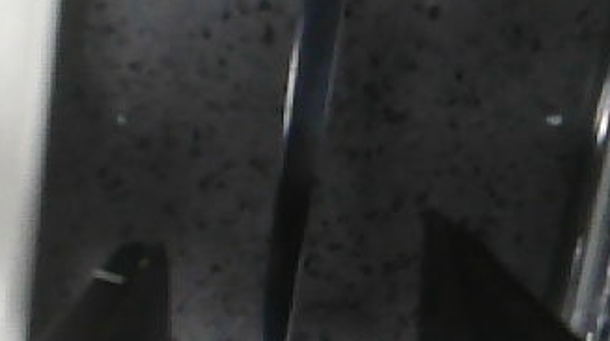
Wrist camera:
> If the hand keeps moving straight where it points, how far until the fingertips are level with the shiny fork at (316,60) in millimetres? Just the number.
38
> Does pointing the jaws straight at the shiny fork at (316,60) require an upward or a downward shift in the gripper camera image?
up
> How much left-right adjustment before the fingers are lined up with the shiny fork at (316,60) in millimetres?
right 2
